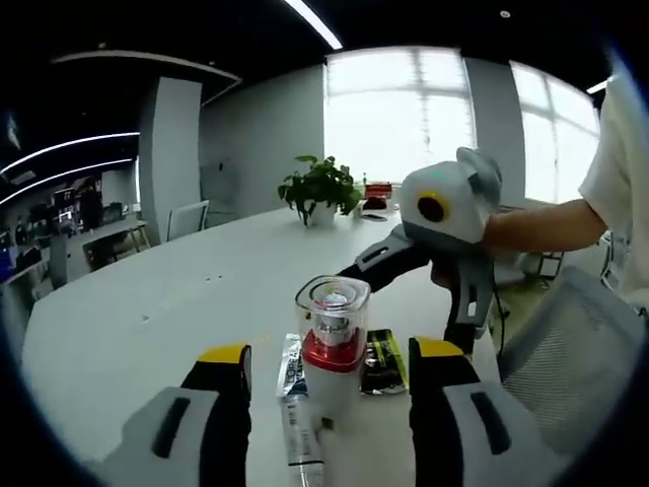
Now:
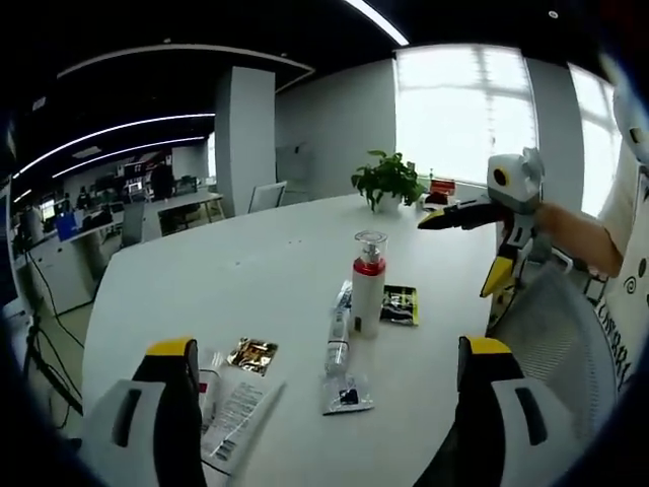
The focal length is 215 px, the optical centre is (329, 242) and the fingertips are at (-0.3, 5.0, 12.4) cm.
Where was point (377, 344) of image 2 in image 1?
[364, 438]
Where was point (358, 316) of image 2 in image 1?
[326, 417]
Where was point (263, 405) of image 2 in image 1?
out of view
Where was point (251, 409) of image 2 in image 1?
out of view
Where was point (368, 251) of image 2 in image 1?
[336, 328]
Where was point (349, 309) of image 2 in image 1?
[306, 396]
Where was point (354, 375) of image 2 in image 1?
out of view
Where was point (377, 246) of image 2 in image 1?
[352, 318]
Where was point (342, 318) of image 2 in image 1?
[298, 417]
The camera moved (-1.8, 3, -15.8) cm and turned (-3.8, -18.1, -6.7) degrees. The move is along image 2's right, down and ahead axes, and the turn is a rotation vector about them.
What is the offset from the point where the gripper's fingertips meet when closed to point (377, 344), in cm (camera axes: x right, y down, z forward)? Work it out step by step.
Match in image 1: (364, 438)
Lens distortion: too large to triangulate
Depth by eye ≈ 29.8 cm
Right of the camera ≈ 7.4 cm
Down from the camera ≈ 15.7 cm
From the fingertips = (right, down, depth) − fingertips = (7.4, 15.7, 29.8) − (-0.3, 5.0, 12.4) = (7.7, 10.7, 17.4) cm
Would the fingertips close on that exact spot? no
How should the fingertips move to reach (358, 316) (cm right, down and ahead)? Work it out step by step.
Match in image 1: (326, 417)
Lens distortion: too large to triangulate
Depth by eye ≈ 30.0 cm
Right of the camera ≈ 4.3 cm
Down from the camera ≈ 10.8 cm
From the fingertips = (right, down, depth) − fingertips = (4.3, 10.8, 30.0) − (-0.3, 5.0, 12.4) = (4.6, 5.8, 17.6) cm
Would the fingertips close on that exact spot? no
